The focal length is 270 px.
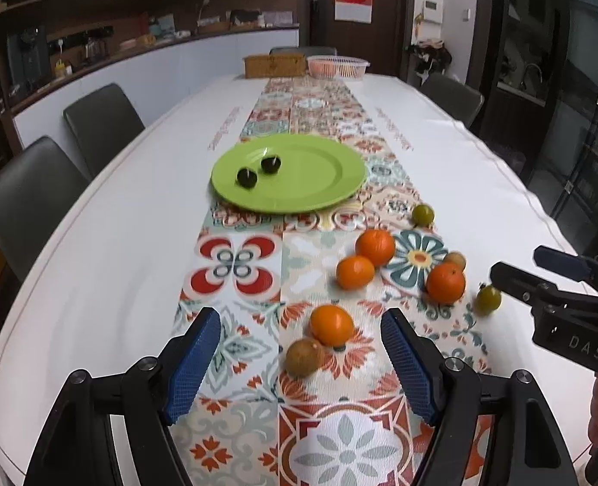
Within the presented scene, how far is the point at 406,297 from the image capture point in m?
0.236

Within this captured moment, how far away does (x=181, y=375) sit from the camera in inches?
2.87

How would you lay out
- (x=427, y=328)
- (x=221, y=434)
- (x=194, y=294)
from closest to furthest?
(x=221, y=434) → (x=427, y=328) → (x=194, y=294)

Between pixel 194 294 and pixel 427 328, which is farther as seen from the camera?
pixel 194 294

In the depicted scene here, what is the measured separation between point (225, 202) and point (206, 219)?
3.9 cm

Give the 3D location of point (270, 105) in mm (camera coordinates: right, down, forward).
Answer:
(-78, -369, 642)

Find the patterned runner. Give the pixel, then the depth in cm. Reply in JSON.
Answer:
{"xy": [239, 269], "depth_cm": 26.2}

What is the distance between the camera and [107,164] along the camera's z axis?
821mm

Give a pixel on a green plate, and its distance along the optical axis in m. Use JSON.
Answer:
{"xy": [304, 190], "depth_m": 0.346}

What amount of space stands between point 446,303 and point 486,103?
6.767ft

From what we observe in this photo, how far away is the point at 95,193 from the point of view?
37.9cm

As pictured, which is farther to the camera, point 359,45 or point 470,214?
point 359,45

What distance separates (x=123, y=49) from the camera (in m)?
1.091

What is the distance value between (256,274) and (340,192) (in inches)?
5.73

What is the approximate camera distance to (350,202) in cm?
33.5

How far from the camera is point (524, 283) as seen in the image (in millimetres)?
110

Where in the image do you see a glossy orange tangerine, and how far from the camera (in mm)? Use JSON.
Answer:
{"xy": [332, 324], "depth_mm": 193}

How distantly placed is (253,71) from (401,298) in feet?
3.502

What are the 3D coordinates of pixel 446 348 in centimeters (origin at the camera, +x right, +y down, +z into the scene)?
(13.0, 9.3, 19.5)

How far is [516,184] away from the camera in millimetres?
394
